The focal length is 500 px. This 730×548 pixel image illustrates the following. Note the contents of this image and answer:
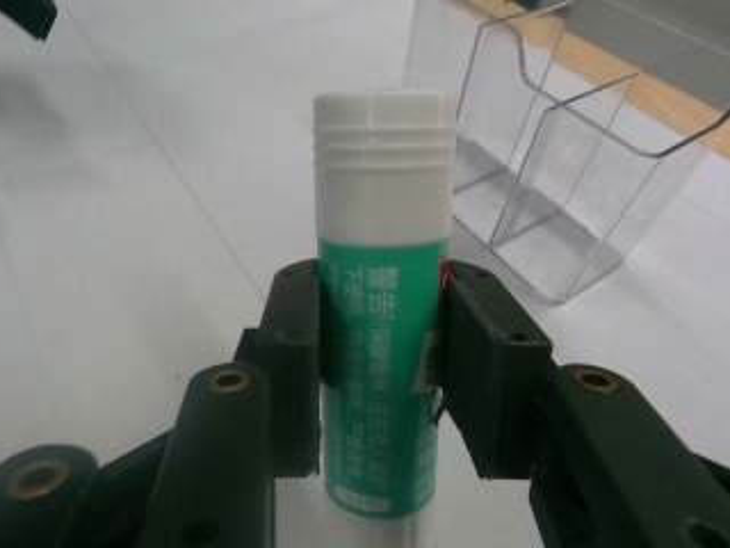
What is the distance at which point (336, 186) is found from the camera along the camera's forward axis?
0.279 feet

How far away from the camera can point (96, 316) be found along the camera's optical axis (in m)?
0.21

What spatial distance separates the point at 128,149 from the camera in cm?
28.0

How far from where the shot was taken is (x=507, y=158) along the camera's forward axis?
0.718ft

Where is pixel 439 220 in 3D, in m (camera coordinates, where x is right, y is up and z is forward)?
(0.013, 0.009, 0.088)

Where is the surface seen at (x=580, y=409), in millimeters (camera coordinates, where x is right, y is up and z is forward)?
(27, -17, 65)

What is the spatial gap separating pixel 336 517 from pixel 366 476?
19mm

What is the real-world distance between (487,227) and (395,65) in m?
0.18

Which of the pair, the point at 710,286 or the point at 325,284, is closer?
the point at 325,284

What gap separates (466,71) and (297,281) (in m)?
0.16

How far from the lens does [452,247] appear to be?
0.842 ft

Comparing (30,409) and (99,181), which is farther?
(99,181)

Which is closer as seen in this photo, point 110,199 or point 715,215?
point 110,199

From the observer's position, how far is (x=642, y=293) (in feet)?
0.81

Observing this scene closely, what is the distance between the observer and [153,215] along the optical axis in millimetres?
249

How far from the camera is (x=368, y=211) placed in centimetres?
8.4

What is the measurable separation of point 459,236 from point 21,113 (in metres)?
0.28

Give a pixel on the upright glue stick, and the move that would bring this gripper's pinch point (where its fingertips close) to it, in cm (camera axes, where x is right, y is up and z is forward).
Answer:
[384, 309], offset (0.1, 0.0, -2.5)
